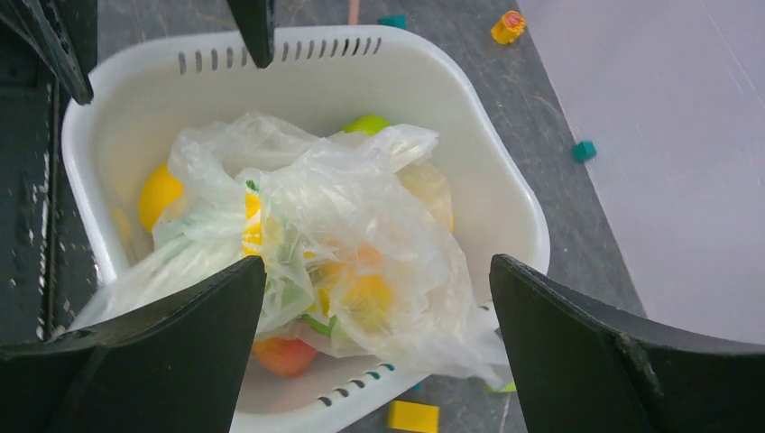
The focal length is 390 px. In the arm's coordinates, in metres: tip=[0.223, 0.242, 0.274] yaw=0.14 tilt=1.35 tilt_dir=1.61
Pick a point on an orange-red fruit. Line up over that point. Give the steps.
Orange-red fruit: at (284, 354)
Where the gripper would land: (296, 322)
Error right in the image ~ 0.006 m (measured parallel to the ground, though from here the point appears left of the landing spot)
Error up in the image ~ -0.015 m
Image right, in the arm's axes = (cos(yaw), sin(yaw)) = (cos(0.14), sin(0.14)) = (0.990, 0.140)
Image up, in the arm's axes = (-sin(yaw), cos(yaw)) = (-0.140, 0.990)
Move = error right * image right + error up * image up = 0.006 * (0.990, 0.140) + (-0.015) * (-0.140, 0.990) = (0.008, -0.014) m
New position = tip + move = (0.223, 0.242) + (0.008, -0.014) = (0.231, 0.228) m
Length of the move = sqrt(0.008**2 + (-0.014)**2) = 0.016 m
Lined up before the move (within 0.02 m)? 0.016 < 0.02, so yes
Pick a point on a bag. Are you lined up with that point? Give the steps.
Bag: at (352, 216)
Where the gripper would land: (296, 322)
Error right in the image ~ 0.002 m
Error up in the image ~ 0.037 m
Image right, in the arm's axes = (cos(yaw), sin(yaw)) = (cos(0.14), sin(0.14)) = (0.990, 0.140)
Image up, in the arm's axes = (-sin(yaw), cos(yaw)) = (-0.140, 0.990)
Move = error right * image right + error up * image up = 0.002 * (0.990, 0.140) + 0.037 * (-0.140, 0.990) = (-0.003, 0.037) m
New position = tip + move = (0.223, 0.242) + (-0.003, 0.037) = (0.220, 0.279) m
Length of the move = sqrt((-0.003)**2 + 0.037**2) = 0.037 m
Lined up (within 0.02 m)? 0.037 >= 0.02, so no
